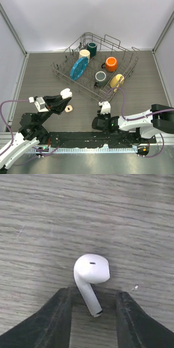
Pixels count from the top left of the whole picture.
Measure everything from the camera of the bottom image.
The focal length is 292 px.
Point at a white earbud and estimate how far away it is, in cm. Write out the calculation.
Pixel: (90, 270)
Endpoints: (92, 253), (92, 315)
Size in the image = 315 − 253 = 62 px
Physical size ≈ 3.1 cm
Depth = focal length × physical size / size in the image = 292 × 3.1 / 62 = 14.6 cm
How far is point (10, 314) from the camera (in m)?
0.153
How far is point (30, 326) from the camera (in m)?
0.097
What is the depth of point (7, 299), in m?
0.154
